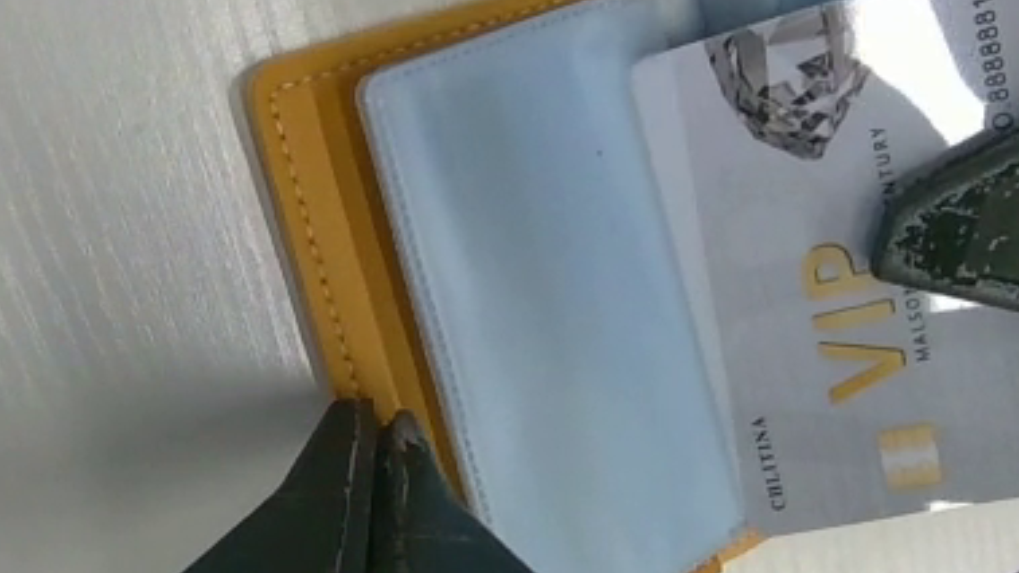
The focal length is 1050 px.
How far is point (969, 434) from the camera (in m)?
0.160
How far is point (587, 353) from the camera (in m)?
0.157
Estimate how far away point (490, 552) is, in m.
0.093
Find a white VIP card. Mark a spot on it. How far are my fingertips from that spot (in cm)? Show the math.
Where the fingertips would meet: at (369, 438), depth ≈ 14.9 cm
White VIP card: at (872, 396), depth ≈ 16.2 cm
Forward = object depth - fingertip depth = 16.2 - 14.9 = 1.3 cm
Right of the fingertips ≈ 7.8 cm
Down from the fingertips ≈ -0.5 cm
Straight-line distance = √(forward² + right² + down²) = √(1.3² + 7.8² + (-0.5)²) = 7.9 cm
